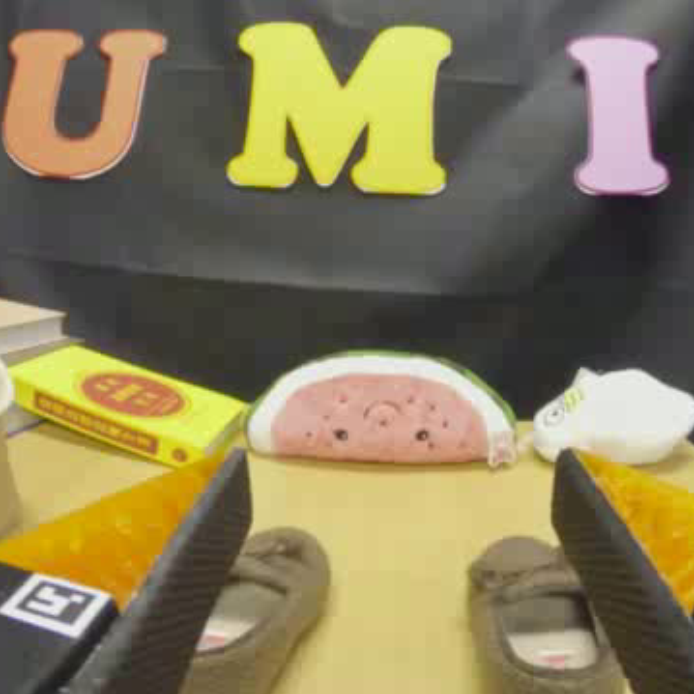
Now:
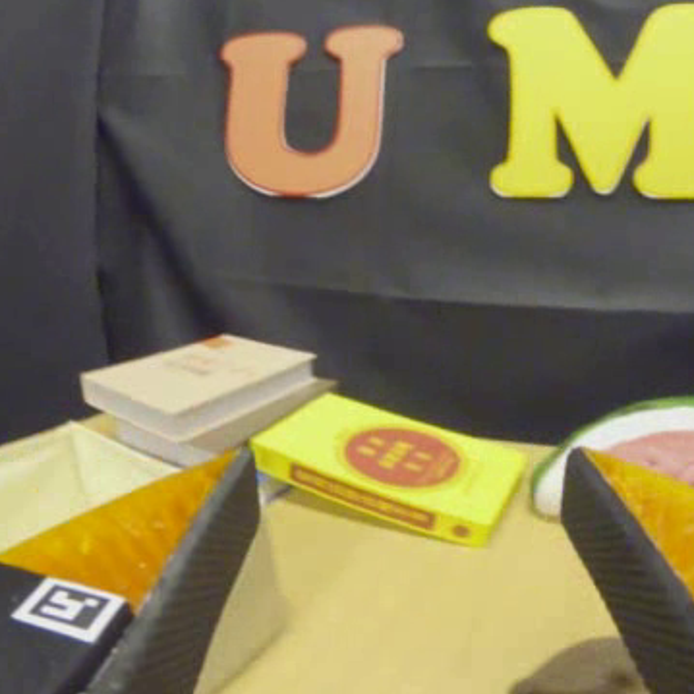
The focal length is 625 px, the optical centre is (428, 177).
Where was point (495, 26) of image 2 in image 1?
[245, 37]
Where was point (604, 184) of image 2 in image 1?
[324, 178]
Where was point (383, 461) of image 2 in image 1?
[116, 395]
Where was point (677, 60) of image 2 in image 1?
[397, 75]
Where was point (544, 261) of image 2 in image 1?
[269, 243]
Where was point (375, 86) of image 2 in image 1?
[137, 83]
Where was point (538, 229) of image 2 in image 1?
[265, 214]
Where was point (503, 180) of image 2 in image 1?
[238, 171]
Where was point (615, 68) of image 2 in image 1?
[342, 79]
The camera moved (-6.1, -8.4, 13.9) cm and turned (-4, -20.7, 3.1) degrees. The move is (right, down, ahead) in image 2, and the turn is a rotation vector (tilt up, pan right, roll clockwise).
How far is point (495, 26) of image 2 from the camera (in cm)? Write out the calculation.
Match in image 1: (245, 37)
Lens distortion: too large to triangulate
Depth ≈ 91.2 cm
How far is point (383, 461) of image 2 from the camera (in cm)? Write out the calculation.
Match in image 1: (116, 395)
Lens distortion: too large to triangulate
Depth ≈ 59.4 cm
